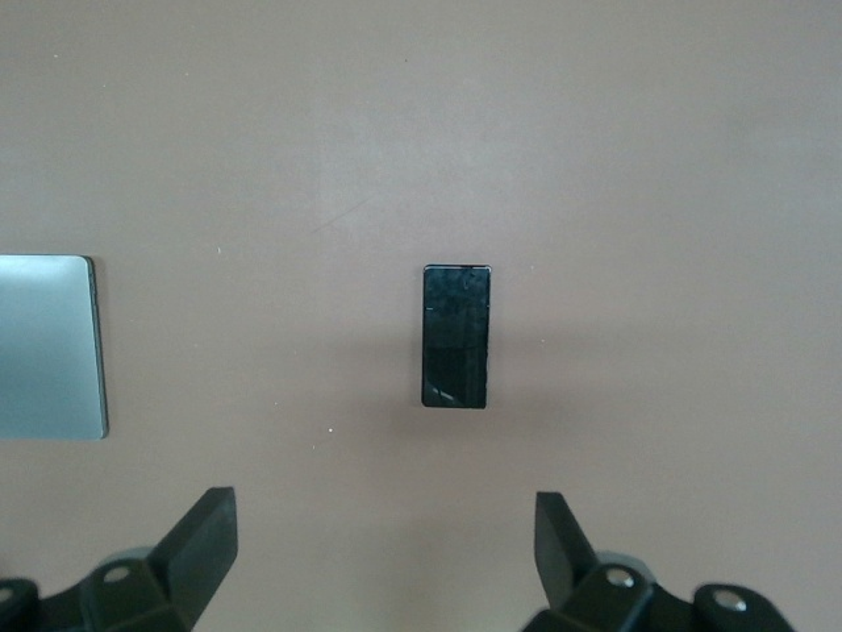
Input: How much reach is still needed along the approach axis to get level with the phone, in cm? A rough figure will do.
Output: The phone is 39 centimetres ahead.
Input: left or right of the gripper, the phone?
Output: Looks like right.
